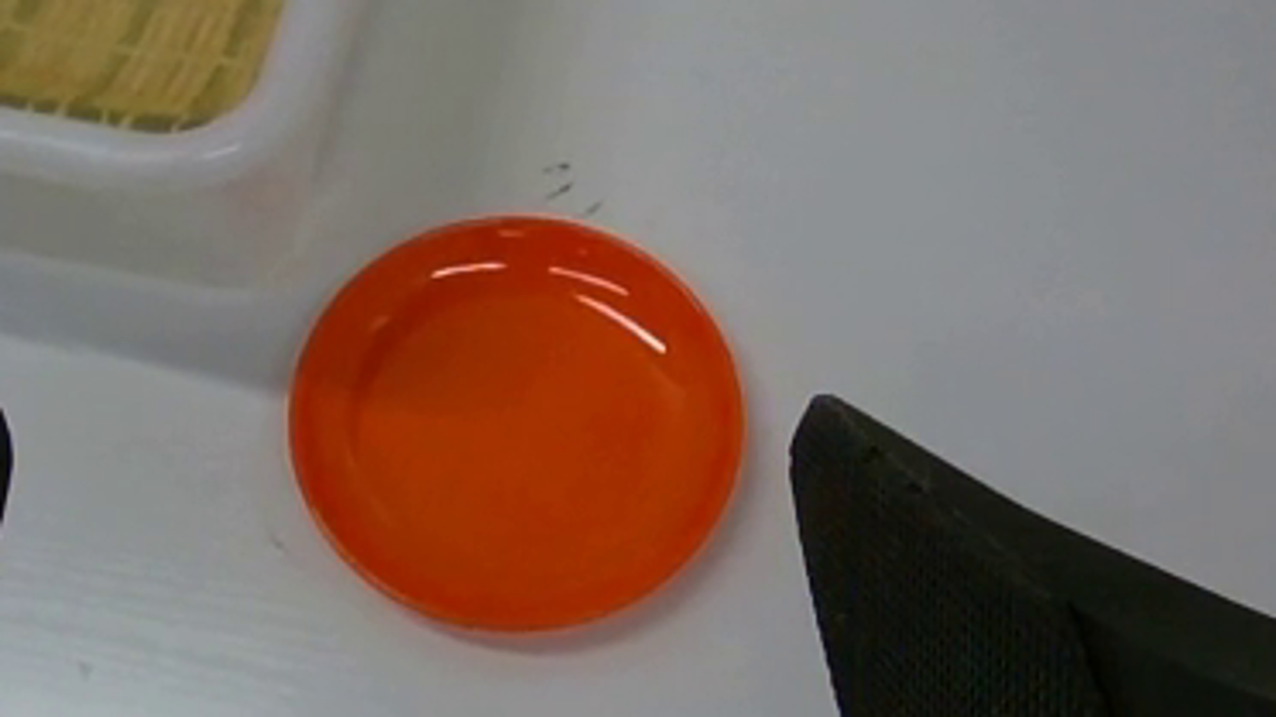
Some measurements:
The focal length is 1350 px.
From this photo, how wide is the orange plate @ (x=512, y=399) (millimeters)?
149
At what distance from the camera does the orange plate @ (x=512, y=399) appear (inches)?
18.1
